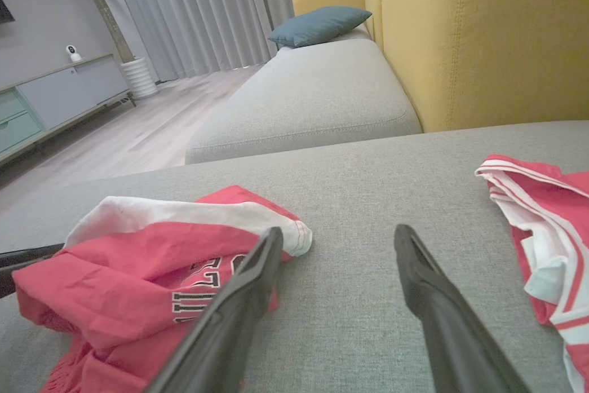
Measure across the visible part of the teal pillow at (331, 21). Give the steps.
Actual size ~ 54.5 cm
Edges: (274, 41), (365, 10)
Size in pixels = sqrt((365 - 274)**2 + (41 - 10)**2) = 96 px
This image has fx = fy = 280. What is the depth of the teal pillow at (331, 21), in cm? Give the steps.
Depth = focal length * actual size / size in pixels = 280 * 54.5 / 96 = 159.0 cm
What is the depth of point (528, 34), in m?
0.409
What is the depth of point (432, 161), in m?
0.331
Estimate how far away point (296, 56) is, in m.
1.201
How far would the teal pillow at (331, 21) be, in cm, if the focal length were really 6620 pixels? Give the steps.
Depth = focal length * actual size / size in pixels = 6620 * 54.5 / 96 = 3758.2 cm
